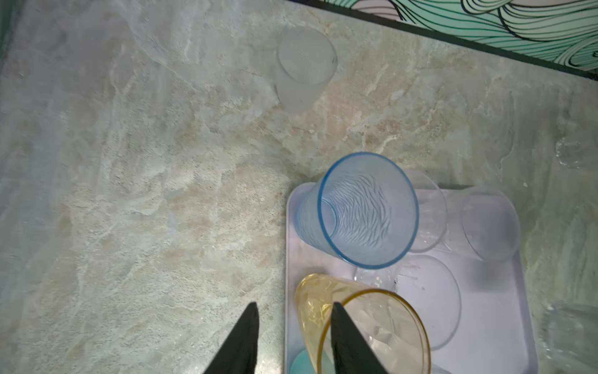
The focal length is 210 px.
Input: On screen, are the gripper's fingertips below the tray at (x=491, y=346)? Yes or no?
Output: No.
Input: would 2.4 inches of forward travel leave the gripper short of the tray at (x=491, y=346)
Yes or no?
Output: Yes.
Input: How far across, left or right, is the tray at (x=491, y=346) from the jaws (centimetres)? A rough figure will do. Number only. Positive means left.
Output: -29
